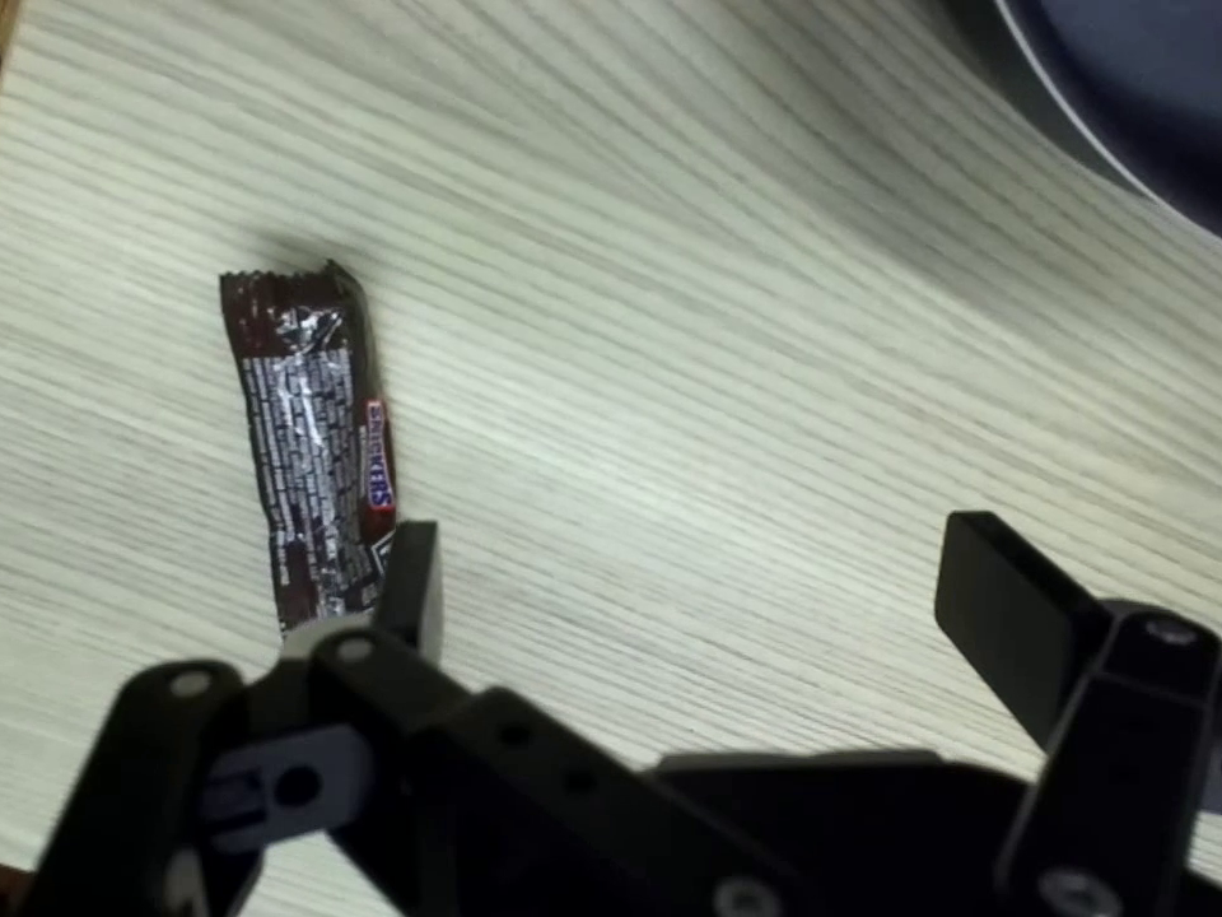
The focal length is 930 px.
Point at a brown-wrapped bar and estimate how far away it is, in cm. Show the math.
Location: (295, 313)
Endpoints: (253, 454), (388, 429)
Size in the image = √((388 − 253)² + (454 − 429)²) = 137 px
True size ≈ 3.4 cm
Depth = focal length × true size ÷ size in the image = 930 × 3.4 ÷ 137 = 23.1 cm
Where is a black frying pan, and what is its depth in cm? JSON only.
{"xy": [1166, 87], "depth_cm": 22.5}
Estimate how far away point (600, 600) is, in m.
0.273
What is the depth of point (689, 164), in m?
0.229
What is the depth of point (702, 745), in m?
0.295
